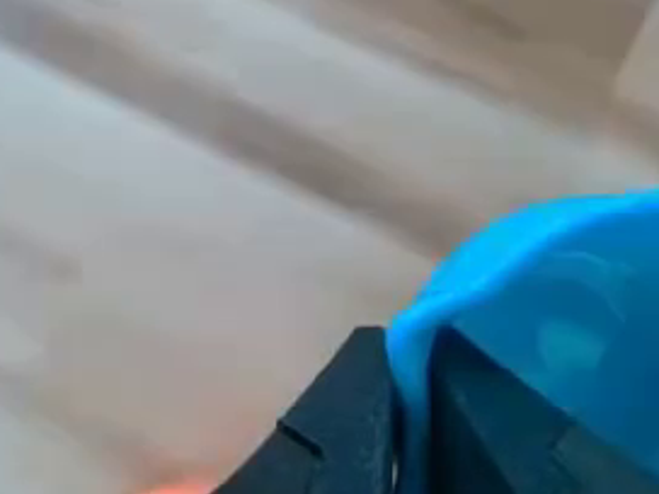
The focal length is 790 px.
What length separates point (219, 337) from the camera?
0.227 meters

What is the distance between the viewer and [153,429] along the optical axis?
0.233 meters

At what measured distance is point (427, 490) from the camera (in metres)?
0.091

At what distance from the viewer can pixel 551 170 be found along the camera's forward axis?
0.672ft

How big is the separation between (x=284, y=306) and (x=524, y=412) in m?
0.148

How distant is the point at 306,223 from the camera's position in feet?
0.721

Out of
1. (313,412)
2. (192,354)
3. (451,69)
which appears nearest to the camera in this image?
(313,412)

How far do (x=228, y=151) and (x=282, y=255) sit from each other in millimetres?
34

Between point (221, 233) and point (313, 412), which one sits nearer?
point (313, 412)

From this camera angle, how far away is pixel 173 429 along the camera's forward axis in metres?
0.232

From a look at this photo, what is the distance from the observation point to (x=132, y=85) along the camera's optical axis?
0.753ft

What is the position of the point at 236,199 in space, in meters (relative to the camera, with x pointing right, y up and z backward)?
(-0.027, 0.014, -0.224)

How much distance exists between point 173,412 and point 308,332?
48mm

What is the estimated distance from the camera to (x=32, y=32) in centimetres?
23.6

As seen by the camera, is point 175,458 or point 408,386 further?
point 175,458

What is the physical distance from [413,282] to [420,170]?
3.0 centimetres

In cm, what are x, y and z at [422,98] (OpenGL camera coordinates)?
(2.5, 4.0, -21.1)

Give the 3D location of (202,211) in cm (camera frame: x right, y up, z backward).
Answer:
(-3.7, 1.0, -22.7)

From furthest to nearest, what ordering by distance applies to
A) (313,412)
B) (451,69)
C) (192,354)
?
(192,354) > (451,69) > (313,412)

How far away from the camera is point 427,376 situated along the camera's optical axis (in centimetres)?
9.1

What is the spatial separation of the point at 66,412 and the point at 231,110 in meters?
0.105

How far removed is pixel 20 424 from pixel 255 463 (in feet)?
0.660

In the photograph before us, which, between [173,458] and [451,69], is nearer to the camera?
[451,69]
